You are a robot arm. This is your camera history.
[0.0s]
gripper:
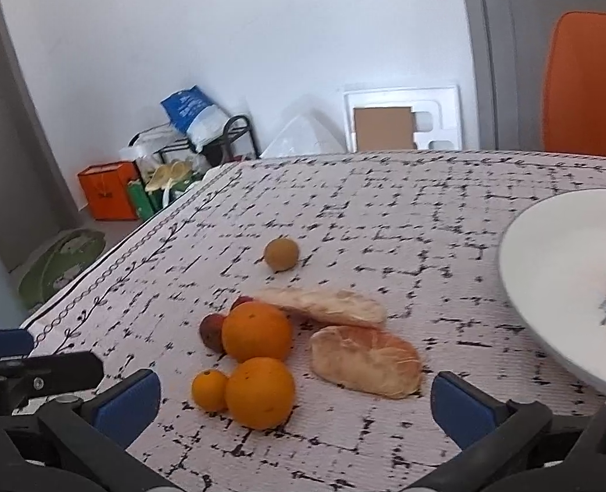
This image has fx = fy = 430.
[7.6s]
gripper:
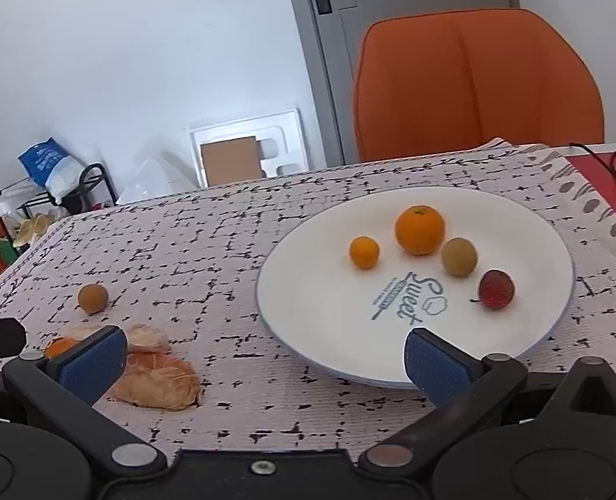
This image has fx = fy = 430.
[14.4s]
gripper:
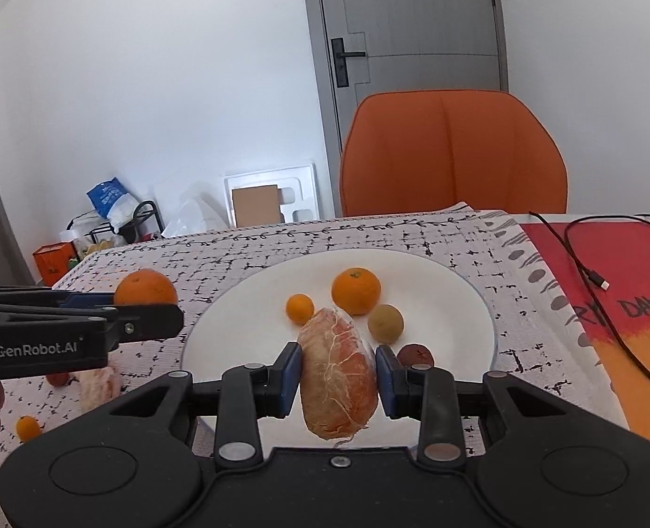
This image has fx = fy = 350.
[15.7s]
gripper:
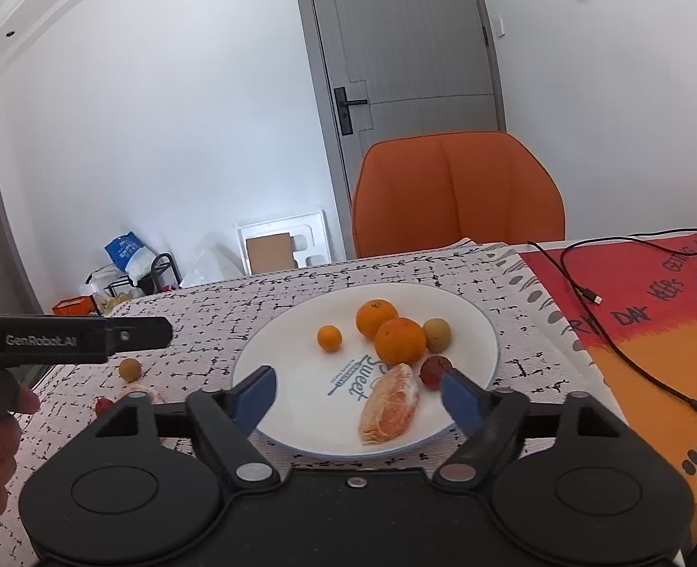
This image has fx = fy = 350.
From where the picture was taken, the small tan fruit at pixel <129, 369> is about 317 mm away.
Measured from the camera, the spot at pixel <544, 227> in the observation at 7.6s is 268 mm away.
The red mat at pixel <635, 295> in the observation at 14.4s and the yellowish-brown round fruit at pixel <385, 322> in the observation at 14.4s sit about 258 mm from each other.
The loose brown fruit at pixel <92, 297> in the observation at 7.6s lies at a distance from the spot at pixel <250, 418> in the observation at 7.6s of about 191 mm.
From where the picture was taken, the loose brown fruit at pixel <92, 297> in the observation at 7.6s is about 337 mm away.
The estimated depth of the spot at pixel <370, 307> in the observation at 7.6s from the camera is 291 mm.
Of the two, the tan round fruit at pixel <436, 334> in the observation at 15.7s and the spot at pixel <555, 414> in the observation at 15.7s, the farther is the tan round fruit at pixel <436, 334> in the observation at 15.7s.
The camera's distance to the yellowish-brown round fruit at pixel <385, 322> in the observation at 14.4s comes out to 236 mm.
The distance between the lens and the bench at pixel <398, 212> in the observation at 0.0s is 377 mm.
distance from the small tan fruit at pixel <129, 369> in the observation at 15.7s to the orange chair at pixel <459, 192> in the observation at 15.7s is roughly 709 mm
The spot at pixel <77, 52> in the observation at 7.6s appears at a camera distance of 1571 mm.
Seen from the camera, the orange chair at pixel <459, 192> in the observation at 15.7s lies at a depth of 734 mm.
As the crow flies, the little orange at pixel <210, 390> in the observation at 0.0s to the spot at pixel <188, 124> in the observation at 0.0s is 1788 mm.
